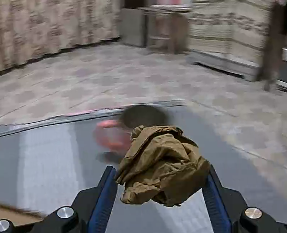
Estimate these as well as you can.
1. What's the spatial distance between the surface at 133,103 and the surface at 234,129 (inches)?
I'd say 26.3 inches.
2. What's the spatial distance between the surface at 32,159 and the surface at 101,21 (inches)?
I'd say 106.4 inches.
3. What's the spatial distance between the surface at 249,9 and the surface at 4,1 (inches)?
I'd say 90.3 inches.
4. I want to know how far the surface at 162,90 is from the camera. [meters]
Looks like 1.640 meters.
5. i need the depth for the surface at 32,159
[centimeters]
The surface at 32,159 sits about 31.0 centimeters away.
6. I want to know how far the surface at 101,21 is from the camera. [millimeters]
About 2651 millimeters.
